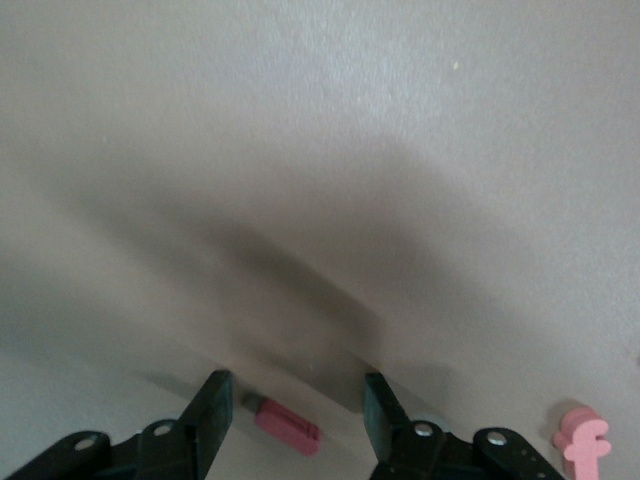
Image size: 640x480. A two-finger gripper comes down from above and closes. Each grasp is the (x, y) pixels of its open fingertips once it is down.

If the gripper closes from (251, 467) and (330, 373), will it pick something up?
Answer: Yes

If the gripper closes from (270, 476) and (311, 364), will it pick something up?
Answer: Yes

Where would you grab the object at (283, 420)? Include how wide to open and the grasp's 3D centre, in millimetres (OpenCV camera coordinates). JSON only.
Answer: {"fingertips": [[268, 448], [309, 394]], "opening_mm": 31, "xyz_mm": [-14, 70, 151]}

